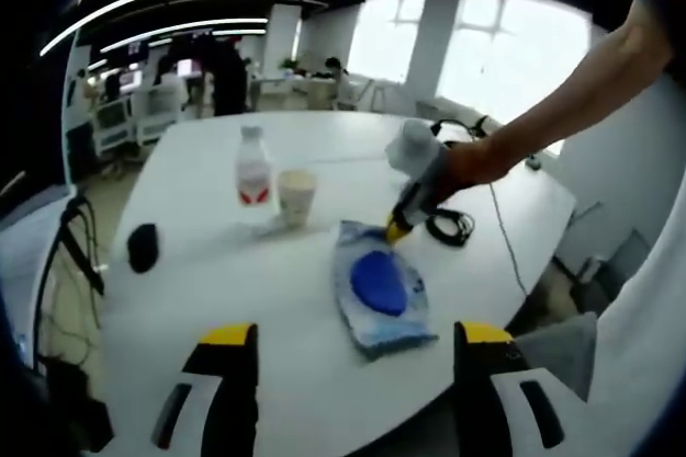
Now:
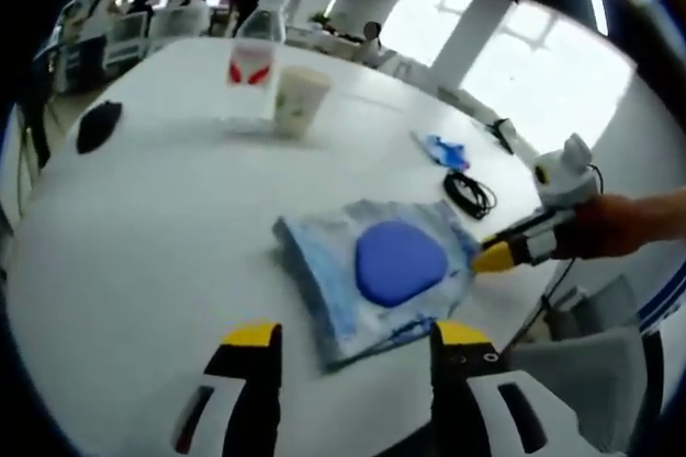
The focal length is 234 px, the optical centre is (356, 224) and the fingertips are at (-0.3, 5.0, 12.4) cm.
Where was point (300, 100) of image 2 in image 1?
[297, 203]
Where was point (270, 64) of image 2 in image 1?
[268, 185]
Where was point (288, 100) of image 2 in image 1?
[288, 204]
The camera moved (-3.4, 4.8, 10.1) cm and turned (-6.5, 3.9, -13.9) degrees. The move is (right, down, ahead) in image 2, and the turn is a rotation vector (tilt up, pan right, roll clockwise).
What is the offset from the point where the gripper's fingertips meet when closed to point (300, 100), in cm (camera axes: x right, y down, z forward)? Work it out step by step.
In image 1: (297, 203)
Lens distortion: too large to triangulate
Depth by eye ≈ 23.6 cm
Right of the camera ≈ -6.5 cm
Down from the camera ≈ -14.3 cm
From the fingertips = (right, down, depth) - fingertips = (-6.5, -14.3, 23.6) - (-0.3, 5.0, 12.4) = (-6.2, -19.3, 11.2) cm
Would closing now pinch that exact spot? no
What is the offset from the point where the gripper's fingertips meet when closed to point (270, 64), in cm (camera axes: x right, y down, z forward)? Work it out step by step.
In image 1: (268, 185)
Lens distortion: too large to triangulate
Depth by eye ≈ 19.1 cm
Right of the camera ≈ -9.1 cm
Down from the camera ≈ -16.9 cm
From the fingertips = (right, down, depth) - fingertips = (-9.1, -16.9, 19.1) - (-0.3, 5.0, 12.4) = (-8.8, -21.9, 6.7) cm
Would closing now pinch that exact spot? no
